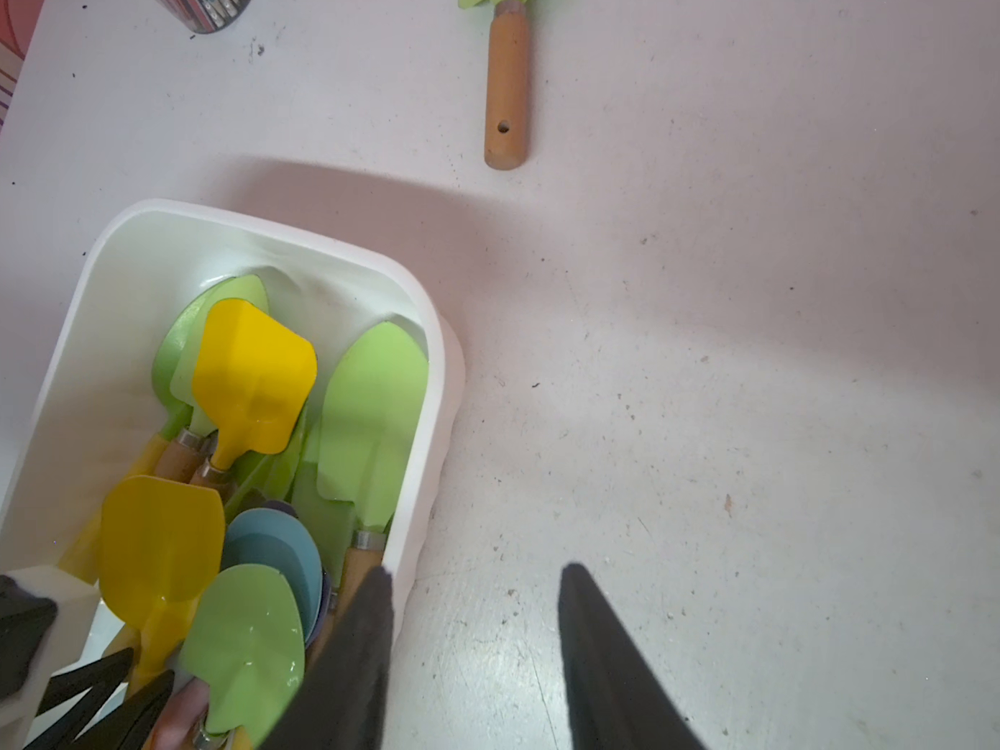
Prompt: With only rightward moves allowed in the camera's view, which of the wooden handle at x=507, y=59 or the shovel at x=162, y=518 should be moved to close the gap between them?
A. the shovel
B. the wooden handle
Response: A

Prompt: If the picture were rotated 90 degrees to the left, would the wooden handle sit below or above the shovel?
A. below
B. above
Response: B

